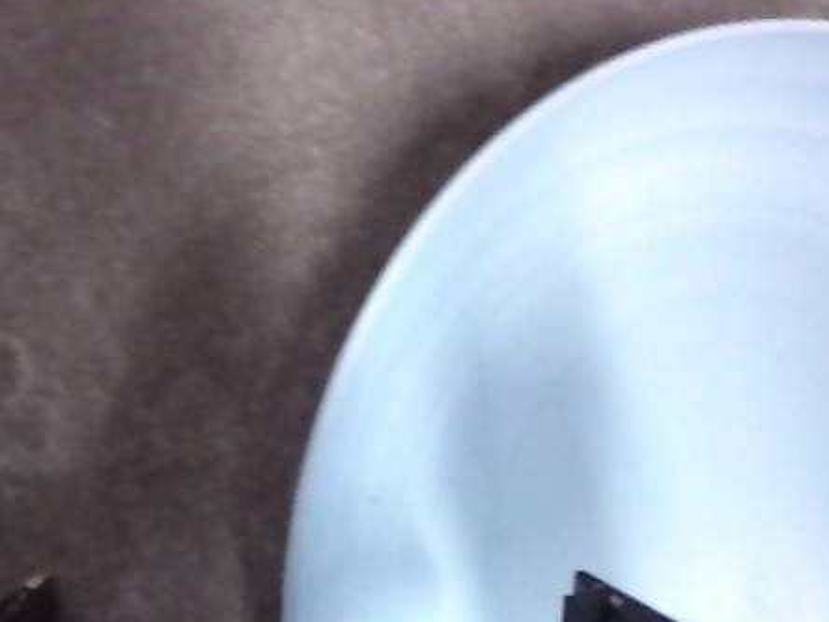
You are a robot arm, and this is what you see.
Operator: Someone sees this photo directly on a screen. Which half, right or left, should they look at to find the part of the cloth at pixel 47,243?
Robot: left
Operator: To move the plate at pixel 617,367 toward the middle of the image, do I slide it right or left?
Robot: left
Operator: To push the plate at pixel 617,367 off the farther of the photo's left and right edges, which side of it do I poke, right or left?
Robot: right
